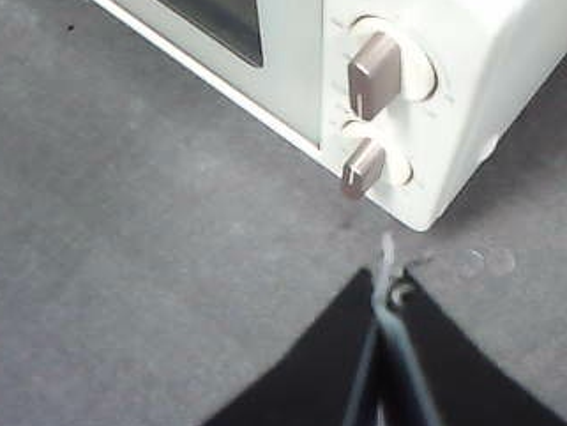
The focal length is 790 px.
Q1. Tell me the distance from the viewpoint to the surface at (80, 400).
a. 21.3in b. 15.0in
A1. b

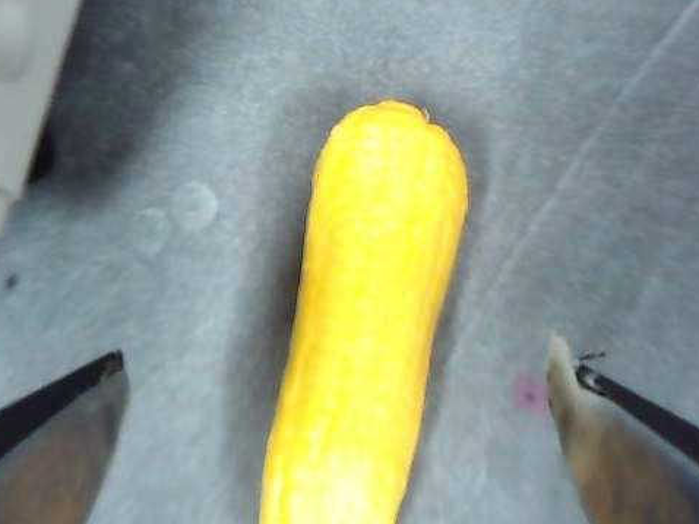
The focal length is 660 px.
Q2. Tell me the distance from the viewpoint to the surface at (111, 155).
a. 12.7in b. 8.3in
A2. b

